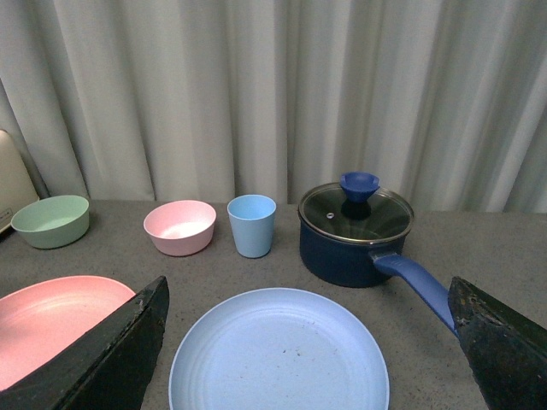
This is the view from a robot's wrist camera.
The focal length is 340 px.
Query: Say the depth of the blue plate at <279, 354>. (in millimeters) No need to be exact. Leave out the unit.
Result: 397
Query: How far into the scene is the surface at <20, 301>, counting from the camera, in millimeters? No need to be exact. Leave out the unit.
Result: 437
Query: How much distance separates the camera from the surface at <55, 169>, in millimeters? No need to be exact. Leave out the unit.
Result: 674
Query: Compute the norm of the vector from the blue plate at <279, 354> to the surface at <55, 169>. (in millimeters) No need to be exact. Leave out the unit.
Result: 579
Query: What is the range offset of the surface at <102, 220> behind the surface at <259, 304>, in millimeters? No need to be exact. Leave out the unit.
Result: 213
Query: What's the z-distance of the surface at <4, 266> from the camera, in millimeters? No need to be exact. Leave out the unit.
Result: 544
